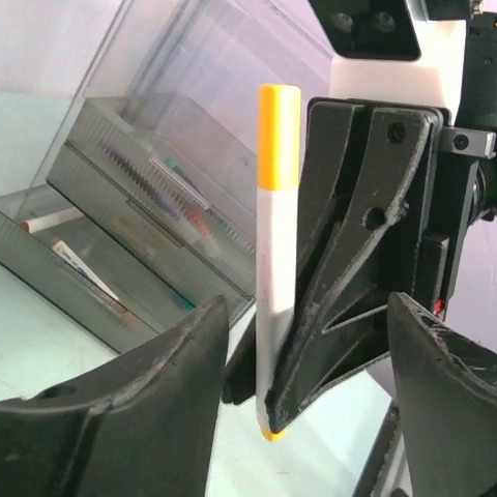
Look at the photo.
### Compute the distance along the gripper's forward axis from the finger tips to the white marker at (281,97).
0.030 m forward.

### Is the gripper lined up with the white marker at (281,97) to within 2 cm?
Nope

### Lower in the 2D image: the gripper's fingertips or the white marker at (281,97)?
The gripper's fingertips.

